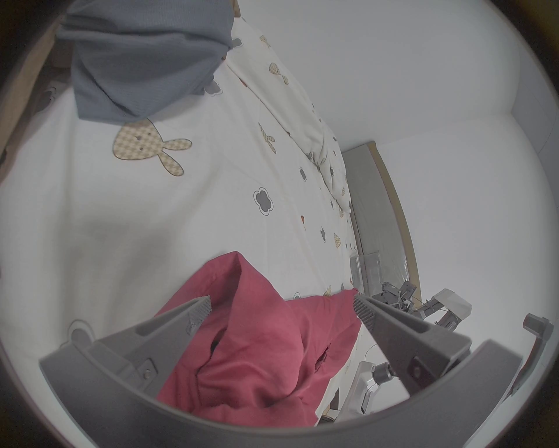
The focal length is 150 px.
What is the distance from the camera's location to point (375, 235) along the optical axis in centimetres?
101.5

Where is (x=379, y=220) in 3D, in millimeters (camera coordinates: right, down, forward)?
(757, -33, 1019)

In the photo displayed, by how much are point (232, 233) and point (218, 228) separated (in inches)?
0.76

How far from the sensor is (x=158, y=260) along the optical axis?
0.329ft

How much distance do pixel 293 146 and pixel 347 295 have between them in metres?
0.521

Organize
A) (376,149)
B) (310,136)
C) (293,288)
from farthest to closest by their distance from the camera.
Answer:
(376,149) → (310,136) → (293,288)

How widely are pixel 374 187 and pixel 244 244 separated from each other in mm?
1254

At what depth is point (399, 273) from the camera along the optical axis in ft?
2.801

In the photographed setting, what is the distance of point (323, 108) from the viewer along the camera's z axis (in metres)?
0.859

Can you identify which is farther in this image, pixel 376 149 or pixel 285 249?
pixel 376 149

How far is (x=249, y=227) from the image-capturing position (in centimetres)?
20.2

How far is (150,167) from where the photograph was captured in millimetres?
108

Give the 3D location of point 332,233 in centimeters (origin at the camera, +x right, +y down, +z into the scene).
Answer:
(20.2, 3.2, 55.1)

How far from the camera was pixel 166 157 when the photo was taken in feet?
0.403

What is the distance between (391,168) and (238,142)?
1463 millimetres

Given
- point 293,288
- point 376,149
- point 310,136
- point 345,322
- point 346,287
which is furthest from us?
point 376,149

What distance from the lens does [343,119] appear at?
0.952 m

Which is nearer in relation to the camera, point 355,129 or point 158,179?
point 158,179

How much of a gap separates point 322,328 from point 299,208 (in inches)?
10.25

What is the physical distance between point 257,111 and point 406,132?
152.2 cm

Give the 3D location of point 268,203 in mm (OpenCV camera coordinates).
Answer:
(-18, -36, 254)

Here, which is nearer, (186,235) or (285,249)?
(186,235)

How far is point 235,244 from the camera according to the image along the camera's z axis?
0.174m
